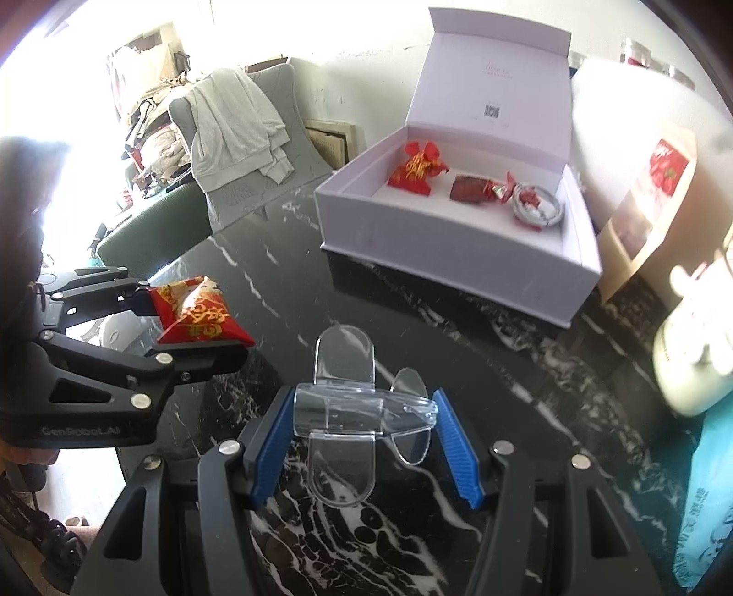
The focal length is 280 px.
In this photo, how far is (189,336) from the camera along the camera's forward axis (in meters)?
0.117

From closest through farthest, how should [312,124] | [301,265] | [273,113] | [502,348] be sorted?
[502,348], [301,265], [273,113], [312,124]

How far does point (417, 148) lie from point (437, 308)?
0.224 m

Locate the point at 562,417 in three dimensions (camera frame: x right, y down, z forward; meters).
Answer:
(0.129, 0.065, 0.142)

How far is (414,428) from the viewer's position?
0.353 feet

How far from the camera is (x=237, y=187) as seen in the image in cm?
74.9

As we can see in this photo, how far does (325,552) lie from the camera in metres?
0.110

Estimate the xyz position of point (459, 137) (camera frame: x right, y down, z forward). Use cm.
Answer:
(12.2, -23.2, 29.6)

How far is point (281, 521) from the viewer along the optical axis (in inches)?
4.77

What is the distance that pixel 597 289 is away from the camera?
0.200m

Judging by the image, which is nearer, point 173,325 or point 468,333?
point 173,325

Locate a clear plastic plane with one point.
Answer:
(361,410)

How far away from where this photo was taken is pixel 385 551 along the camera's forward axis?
0.110 metres

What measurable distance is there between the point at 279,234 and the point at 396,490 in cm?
24.8

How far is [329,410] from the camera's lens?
0.338 feet

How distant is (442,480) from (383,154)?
0.315m

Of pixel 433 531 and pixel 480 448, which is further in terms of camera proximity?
pixel 433 531

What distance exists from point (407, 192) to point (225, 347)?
0.259 metres
